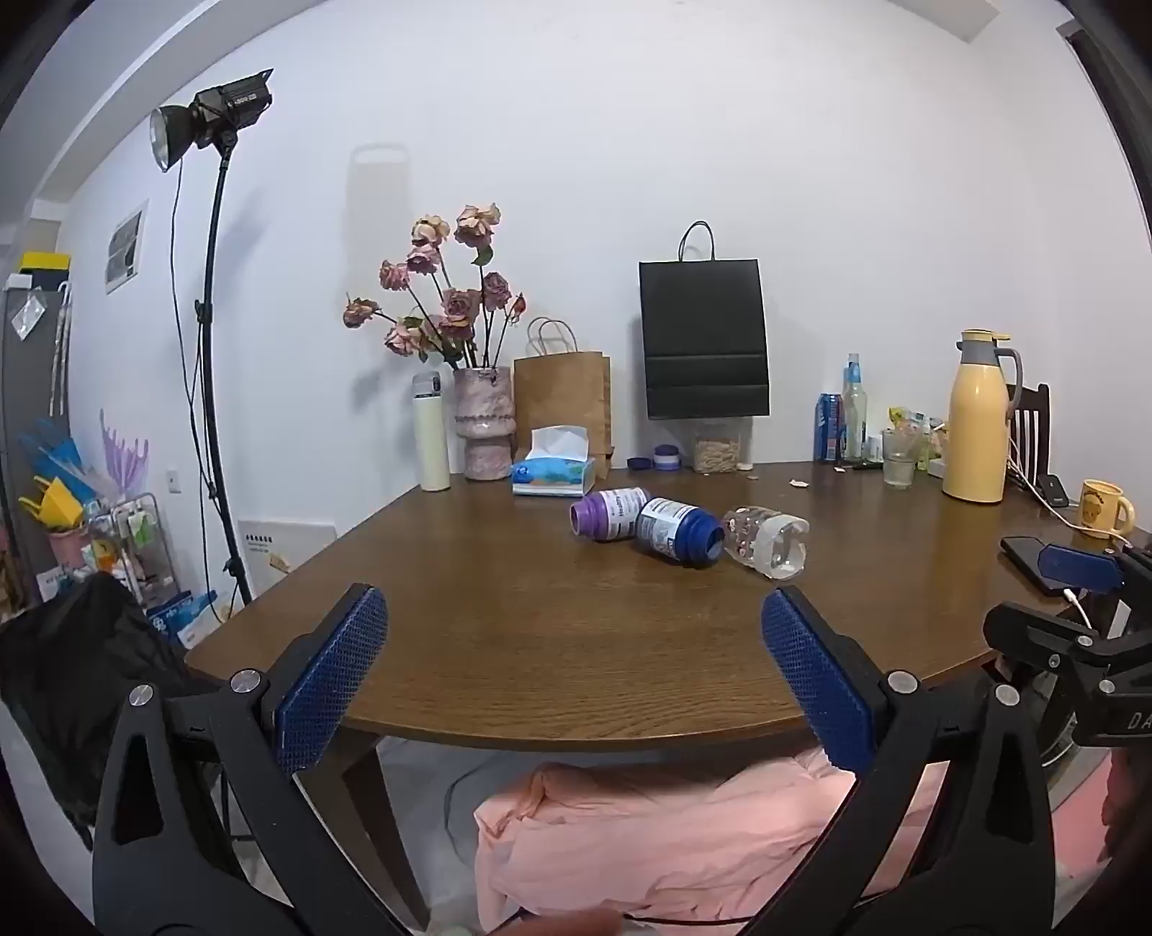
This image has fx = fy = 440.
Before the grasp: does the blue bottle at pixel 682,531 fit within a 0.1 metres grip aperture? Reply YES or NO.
YES.
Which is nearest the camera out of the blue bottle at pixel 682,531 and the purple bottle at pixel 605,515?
The blue bottle.
